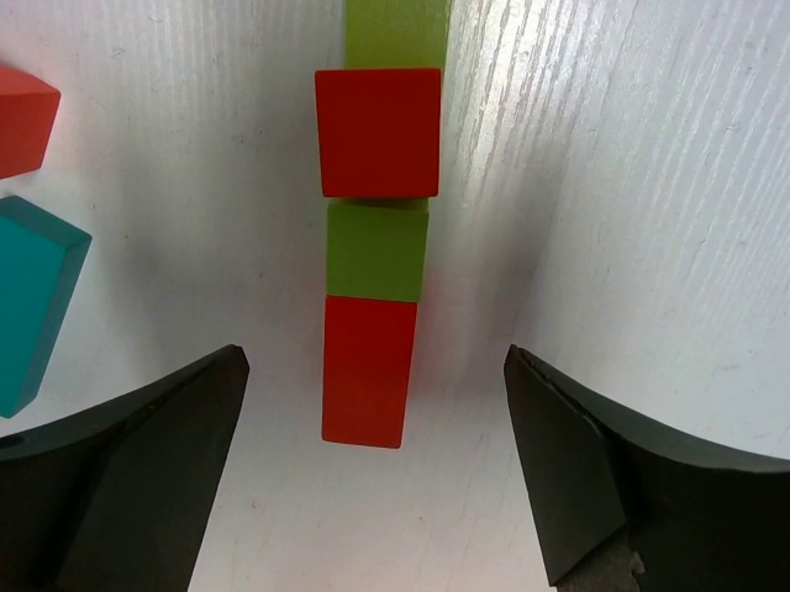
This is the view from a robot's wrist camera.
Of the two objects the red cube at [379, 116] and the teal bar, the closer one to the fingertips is the red cube.
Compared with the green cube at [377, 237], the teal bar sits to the left in the photo.
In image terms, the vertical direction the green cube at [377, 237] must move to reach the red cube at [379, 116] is up.
